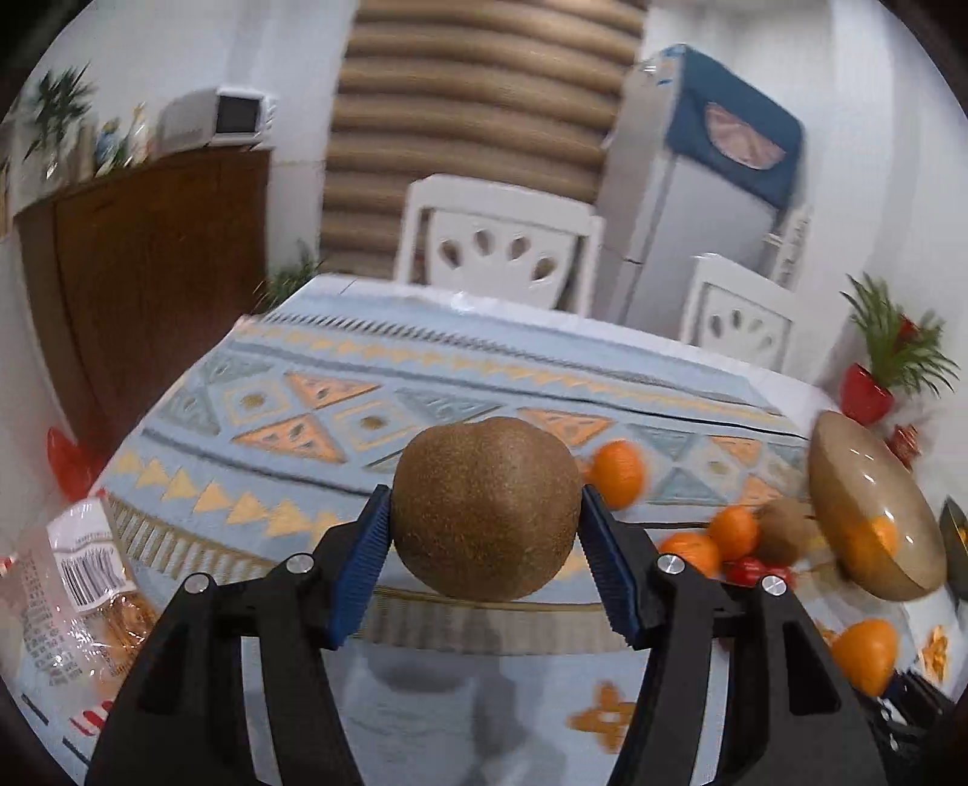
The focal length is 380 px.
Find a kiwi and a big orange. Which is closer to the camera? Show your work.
Kiwi: pixel (485, 503), depth ≈ 8.7 cm
Big orange: pixel (616, 470), depth ≈ 22.5 cm
Comparison: 8.7 < 22.5
Closer: kiwi
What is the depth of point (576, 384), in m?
0.35
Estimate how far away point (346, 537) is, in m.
0.08
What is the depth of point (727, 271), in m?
0.62
